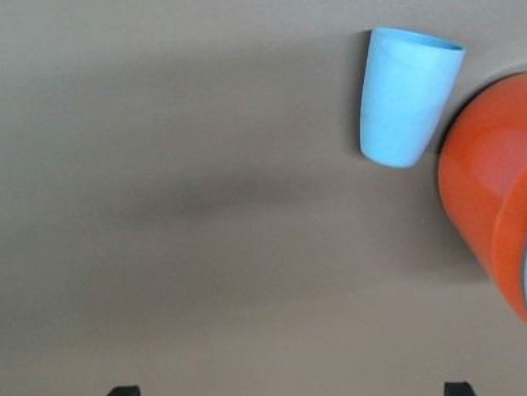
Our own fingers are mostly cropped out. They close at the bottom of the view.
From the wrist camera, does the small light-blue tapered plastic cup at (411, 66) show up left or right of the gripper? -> right
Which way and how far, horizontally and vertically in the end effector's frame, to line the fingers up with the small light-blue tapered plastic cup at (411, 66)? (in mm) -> right 78 millimetres and up 139 millimetres
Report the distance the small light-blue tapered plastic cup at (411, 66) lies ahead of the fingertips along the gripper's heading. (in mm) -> 253 millimetres
